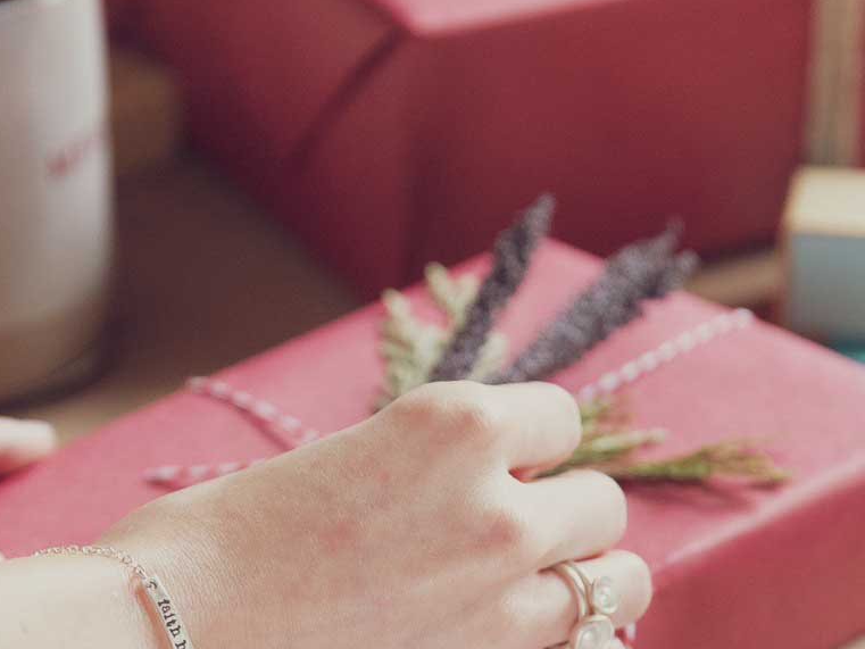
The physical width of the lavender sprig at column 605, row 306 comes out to 1.2 centimetres.
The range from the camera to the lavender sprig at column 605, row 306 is 66.3 centimetres.
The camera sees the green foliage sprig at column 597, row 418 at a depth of 64.2 centimetres.
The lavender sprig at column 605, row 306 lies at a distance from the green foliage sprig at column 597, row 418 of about 3.5 centimetres.
